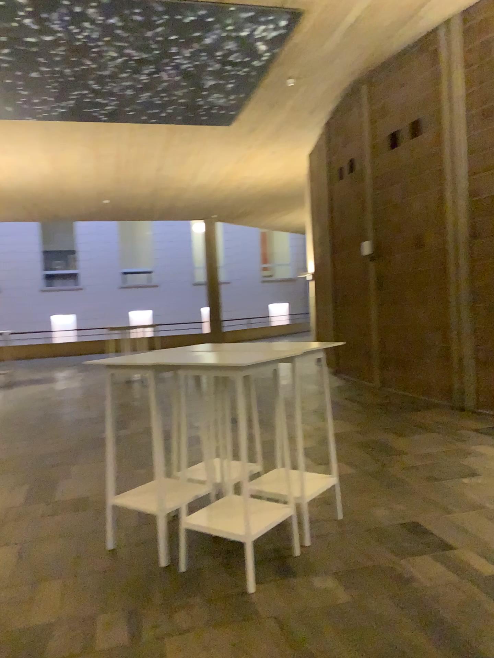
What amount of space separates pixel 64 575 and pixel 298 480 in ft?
4.81

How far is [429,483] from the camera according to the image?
13.7 feet

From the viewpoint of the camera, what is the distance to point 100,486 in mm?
4461

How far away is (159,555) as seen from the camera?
318 cm

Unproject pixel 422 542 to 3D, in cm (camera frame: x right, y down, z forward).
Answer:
(103, 129, 320)

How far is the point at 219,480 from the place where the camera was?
12.0 ft

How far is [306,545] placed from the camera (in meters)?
3.25

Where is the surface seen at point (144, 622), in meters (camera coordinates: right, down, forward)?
(-0.48, 1.41, 2.56)

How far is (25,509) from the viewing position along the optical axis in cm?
411

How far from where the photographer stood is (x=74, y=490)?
438 centimetres

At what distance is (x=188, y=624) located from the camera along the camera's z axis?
2.53m

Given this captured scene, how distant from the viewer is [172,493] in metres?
3.39

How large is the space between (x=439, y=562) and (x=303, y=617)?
2.91ft

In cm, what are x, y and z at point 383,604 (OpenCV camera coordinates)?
(65, 134, 259)
